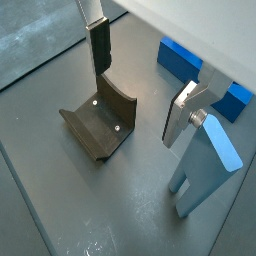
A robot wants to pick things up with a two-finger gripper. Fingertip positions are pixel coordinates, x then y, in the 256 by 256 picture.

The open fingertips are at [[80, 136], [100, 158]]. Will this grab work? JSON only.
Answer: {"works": false, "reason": "too_narrow"}

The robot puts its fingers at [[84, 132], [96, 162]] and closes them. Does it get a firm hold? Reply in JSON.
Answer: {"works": false, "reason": "too_narrow"}

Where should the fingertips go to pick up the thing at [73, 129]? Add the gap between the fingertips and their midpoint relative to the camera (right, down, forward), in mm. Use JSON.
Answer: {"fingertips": [[69, 149], [94, 124]], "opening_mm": 63, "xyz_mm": [-89, 13, 321]}

